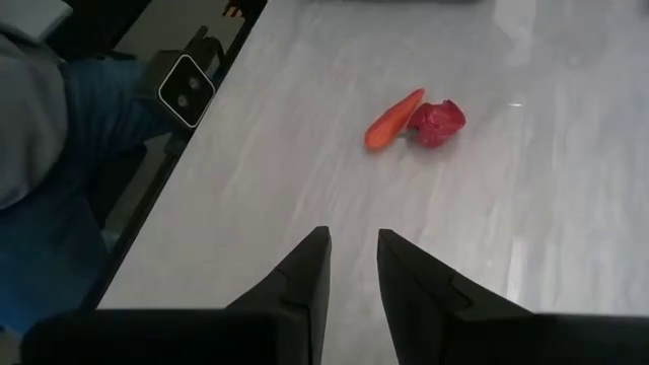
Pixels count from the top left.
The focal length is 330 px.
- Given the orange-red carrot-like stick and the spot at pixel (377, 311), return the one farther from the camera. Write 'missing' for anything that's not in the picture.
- the orange-red carrot-like stick
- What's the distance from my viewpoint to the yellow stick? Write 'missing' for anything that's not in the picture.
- missing
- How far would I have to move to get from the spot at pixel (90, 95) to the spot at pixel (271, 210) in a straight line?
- about 463 mm
